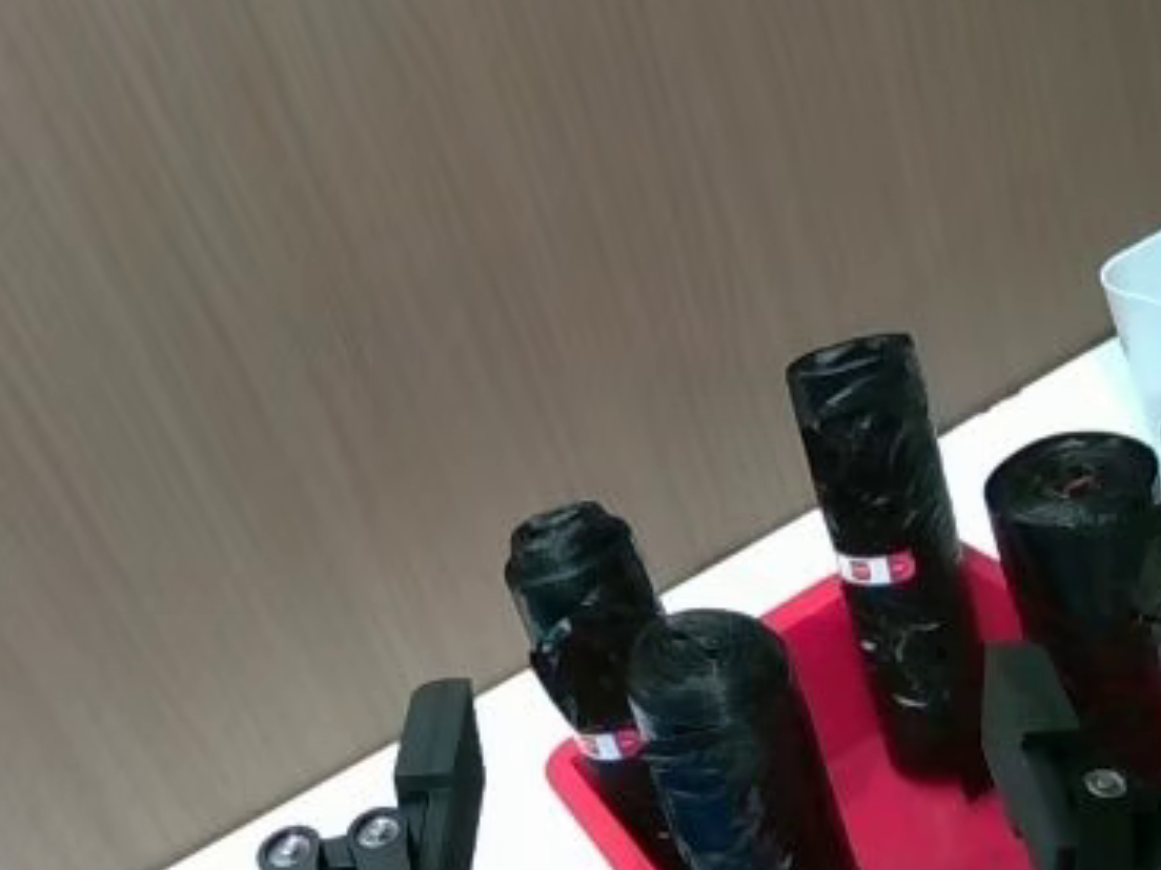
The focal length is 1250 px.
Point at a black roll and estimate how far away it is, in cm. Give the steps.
Position in the image: (733, 761)
Endpoints: (667, 817), (820, 767)
Size in the image = √((820 − 667)² + (817 − 767)²) = 161 px
Actual size ≈ 4.0 cm
Distance = focal length × actual size ÷ size in the image = 1250 × 4.0 ÷ 161 = 31.1 cm
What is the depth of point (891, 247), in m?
0.66
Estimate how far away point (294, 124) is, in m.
0.51
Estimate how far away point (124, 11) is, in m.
0.48
